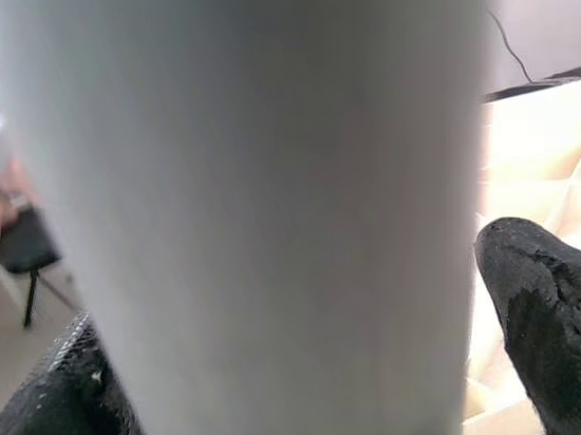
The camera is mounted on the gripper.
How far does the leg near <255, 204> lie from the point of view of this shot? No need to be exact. 4 cm.
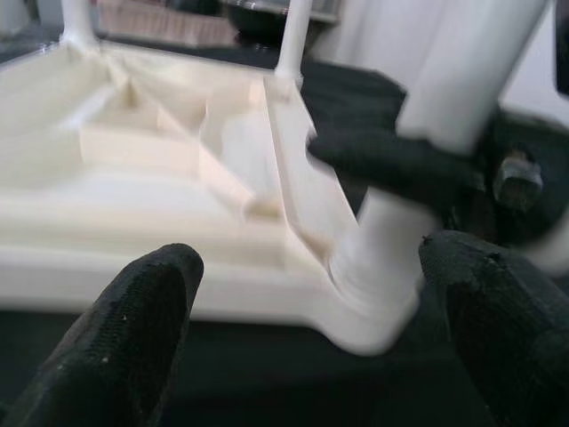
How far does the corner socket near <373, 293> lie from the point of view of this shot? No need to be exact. 21 cm.
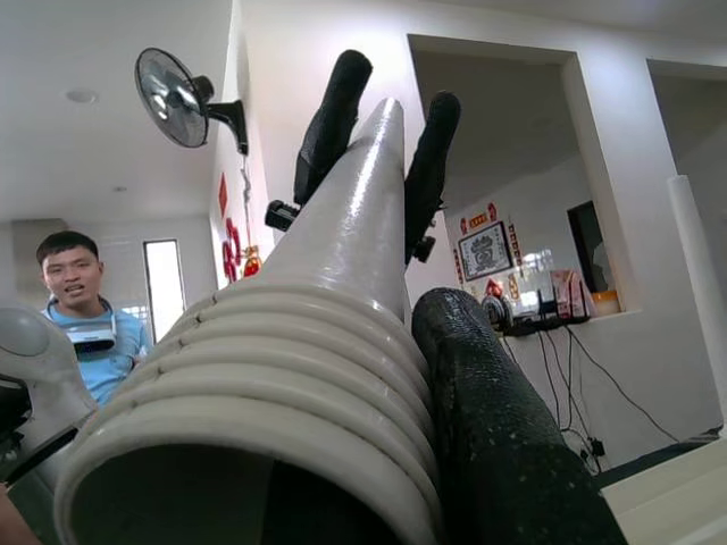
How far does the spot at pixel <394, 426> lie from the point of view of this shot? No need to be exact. 7 cm.
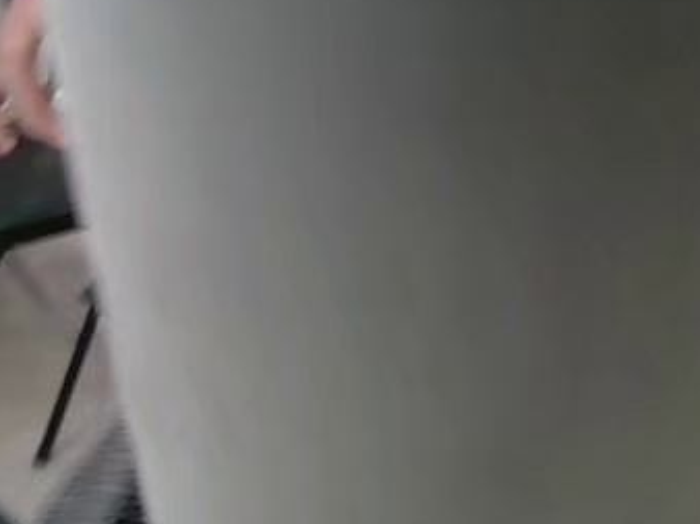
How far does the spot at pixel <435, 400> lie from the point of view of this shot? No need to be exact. 5 cm.
